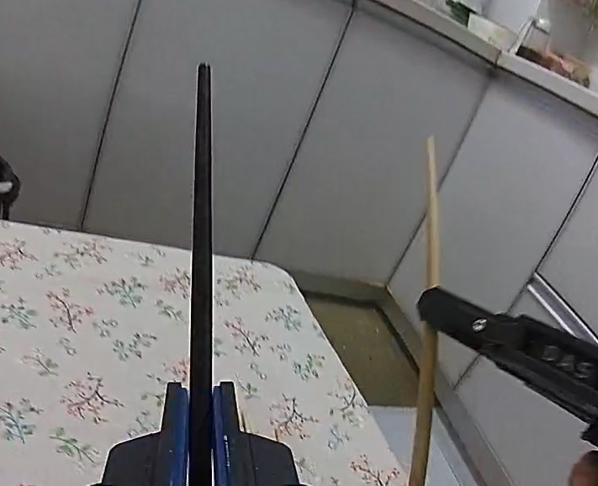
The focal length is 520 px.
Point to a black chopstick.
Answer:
[202, 228]

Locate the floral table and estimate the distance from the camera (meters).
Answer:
[36,312], 0.470 meters

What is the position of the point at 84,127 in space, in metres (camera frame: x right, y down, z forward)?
(-0.409, -0.231, 0.931)

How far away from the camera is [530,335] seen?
0.18 metres

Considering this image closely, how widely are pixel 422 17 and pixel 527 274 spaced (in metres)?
0.57

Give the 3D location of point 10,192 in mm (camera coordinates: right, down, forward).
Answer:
(-429, -82, 692)

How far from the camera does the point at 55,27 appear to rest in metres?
0.81

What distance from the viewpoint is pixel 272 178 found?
1.13m

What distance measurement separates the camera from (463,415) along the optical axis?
108.1cm

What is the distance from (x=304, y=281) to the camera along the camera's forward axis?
132.4 centimetres

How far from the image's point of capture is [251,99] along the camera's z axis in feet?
3.35

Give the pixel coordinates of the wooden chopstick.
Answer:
(426, 378)

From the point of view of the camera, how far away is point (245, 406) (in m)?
0.49

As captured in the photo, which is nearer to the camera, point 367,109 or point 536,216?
point 536,216

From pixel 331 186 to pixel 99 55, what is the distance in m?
0.59

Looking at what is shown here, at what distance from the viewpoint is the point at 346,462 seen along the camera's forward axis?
0.48m

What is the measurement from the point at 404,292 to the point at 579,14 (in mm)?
1076

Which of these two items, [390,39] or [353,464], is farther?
[390,39]

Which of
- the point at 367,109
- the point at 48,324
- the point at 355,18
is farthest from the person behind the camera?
the point at 367,109

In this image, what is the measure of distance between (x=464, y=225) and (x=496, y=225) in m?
0.10
